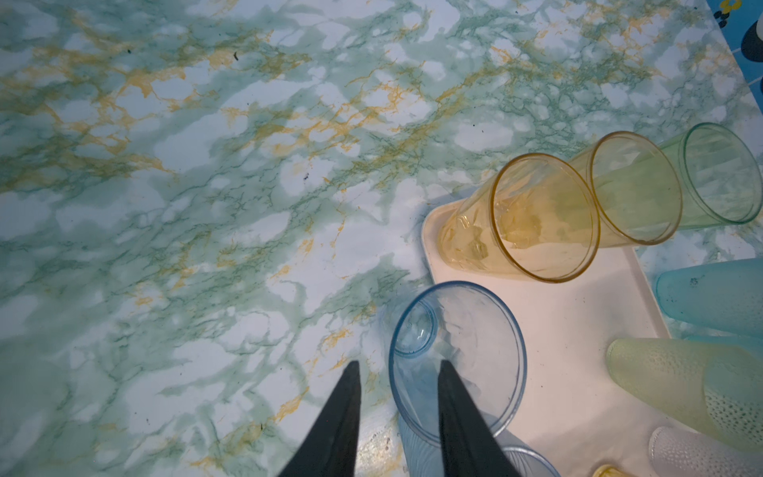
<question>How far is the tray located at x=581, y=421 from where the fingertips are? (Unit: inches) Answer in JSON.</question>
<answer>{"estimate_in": 13.2}</answer>
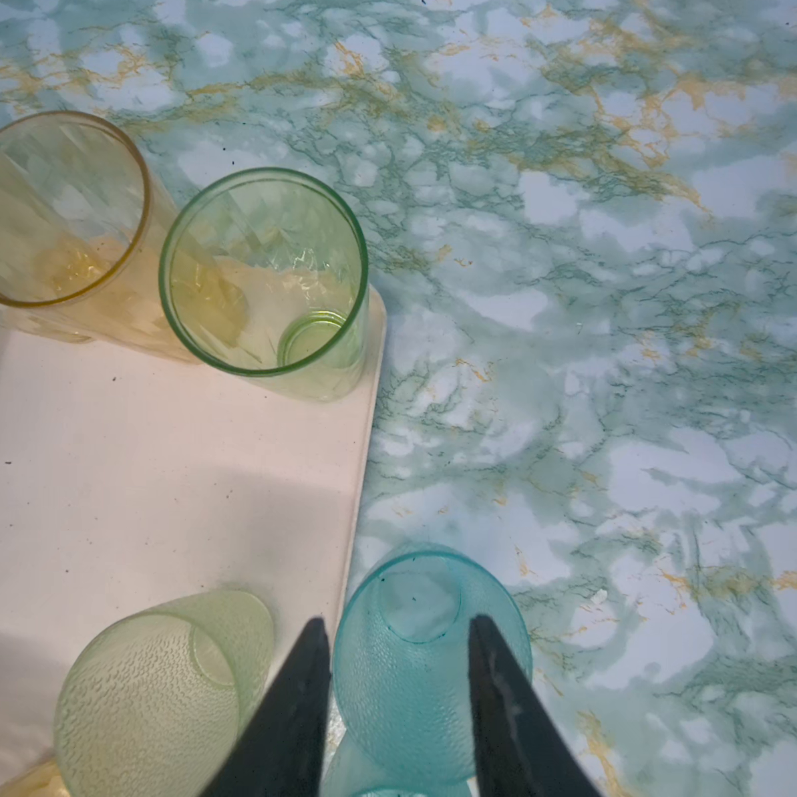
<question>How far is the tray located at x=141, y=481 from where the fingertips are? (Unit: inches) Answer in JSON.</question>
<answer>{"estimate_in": 10.3}</answer>
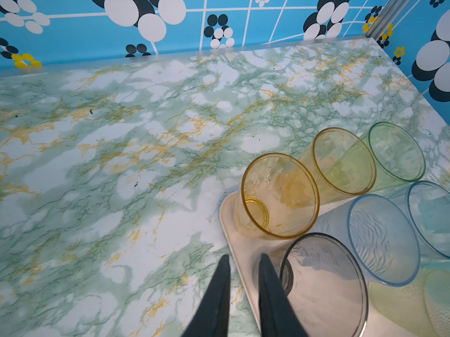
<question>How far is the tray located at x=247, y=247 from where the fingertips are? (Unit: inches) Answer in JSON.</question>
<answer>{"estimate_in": 8.6}</answer>
